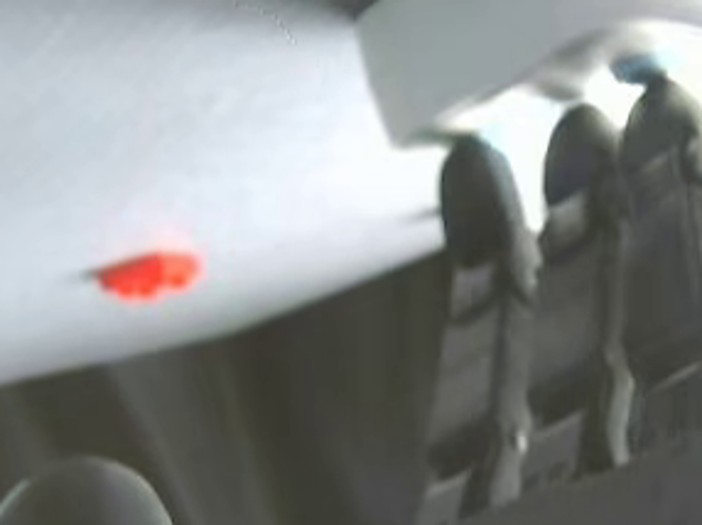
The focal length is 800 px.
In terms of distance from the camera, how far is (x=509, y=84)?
156 millimetres

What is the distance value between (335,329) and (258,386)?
0.13 m

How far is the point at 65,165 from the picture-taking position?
0.24 m

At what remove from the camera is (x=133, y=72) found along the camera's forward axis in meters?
0.20

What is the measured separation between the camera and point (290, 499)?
2.808 ft

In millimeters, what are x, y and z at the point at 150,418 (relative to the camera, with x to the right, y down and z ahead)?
(-189, 153, 828)

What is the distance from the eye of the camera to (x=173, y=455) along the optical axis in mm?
828

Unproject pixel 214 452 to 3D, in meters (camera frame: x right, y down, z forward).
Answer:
(-0.136, 0.195, 0.854)

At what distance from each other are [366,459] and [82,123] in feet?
2.07

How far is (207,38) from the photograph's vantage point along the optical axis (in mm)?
188

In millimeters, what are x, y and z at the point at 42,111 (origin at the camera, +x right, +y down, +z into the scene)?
(-67, -33, 207)

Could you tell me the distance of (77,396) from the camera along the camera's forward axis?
2.601ft

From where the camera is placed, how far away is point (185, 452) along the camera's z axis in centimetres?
83.5

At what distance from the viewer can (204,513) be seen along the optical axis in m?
0.82
